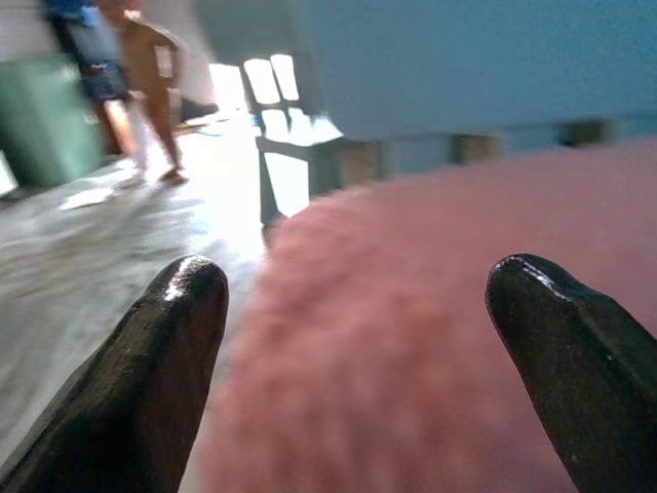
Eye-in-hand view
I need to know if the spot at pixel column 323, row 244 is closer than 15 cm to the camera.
No.
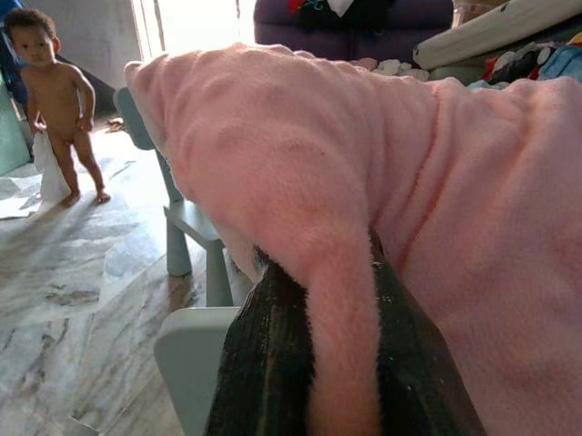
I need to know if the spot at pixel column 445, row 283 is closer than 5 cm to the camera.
No.
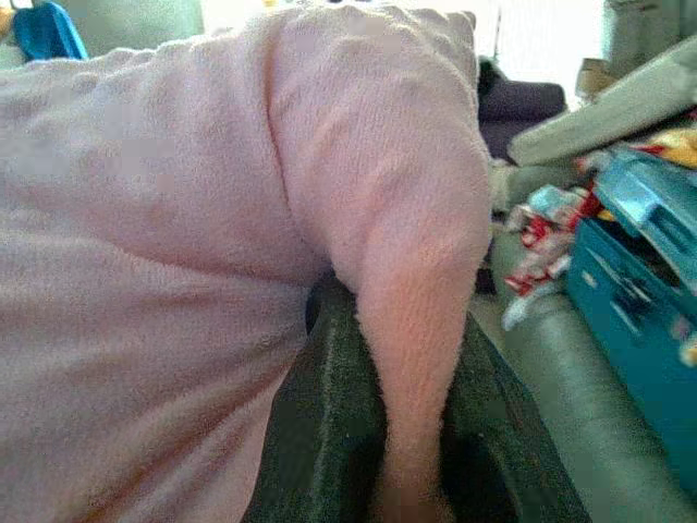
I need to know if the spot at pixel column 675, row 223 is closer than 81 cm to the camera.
Yes.
